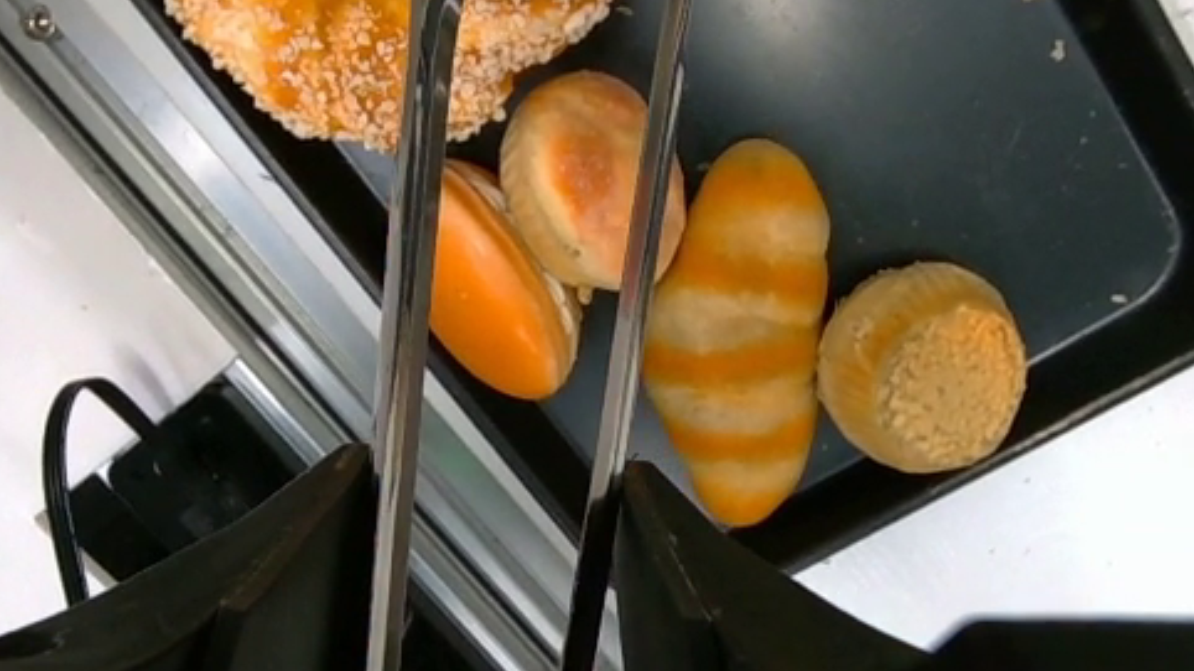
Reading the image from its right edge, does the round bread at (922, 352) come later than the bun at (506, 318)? No.
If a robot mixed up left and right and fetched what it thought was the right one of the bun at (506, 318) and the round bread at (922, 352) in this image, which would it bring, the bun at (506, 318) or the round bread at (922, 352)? The bun.
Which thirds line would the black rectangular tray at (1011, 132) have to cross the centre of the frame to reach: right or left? Left.
